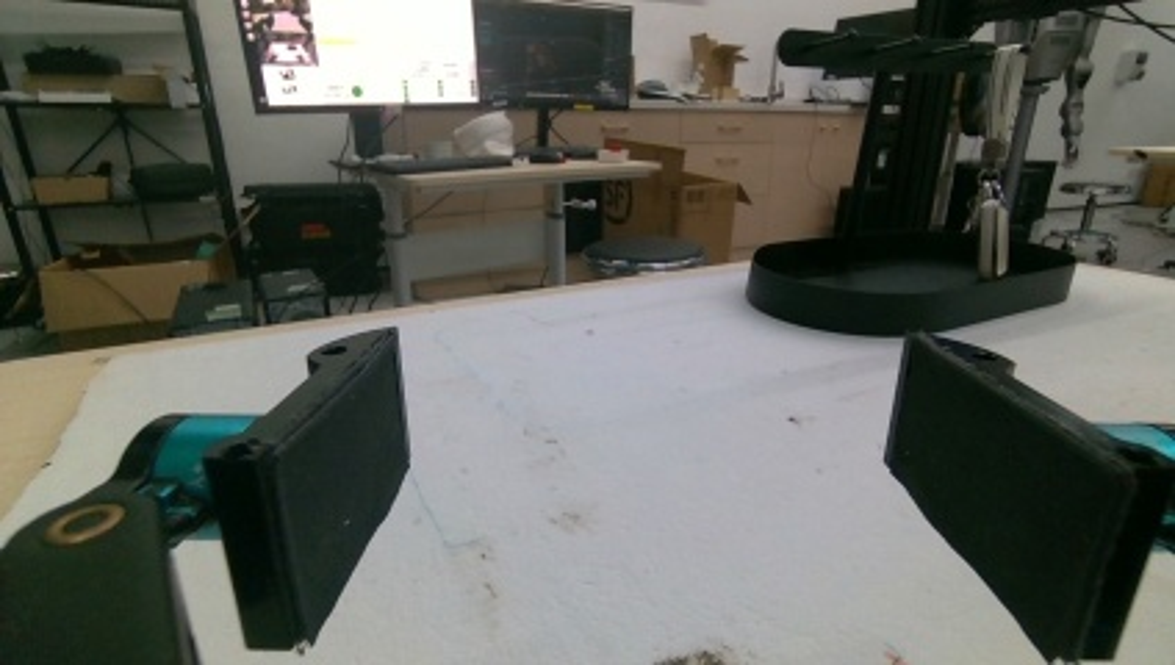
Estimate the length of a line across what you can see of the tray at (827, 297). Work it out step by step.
Physical span ≈ 26.7 cm
Opposite edges: (749, 284), (1068, 284)
Apparent span = 1068 - 749 = 319 px
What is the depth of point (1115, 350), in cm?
42.5
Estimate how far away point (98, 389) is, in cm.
33.7
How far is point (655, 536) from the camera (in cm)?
21.8
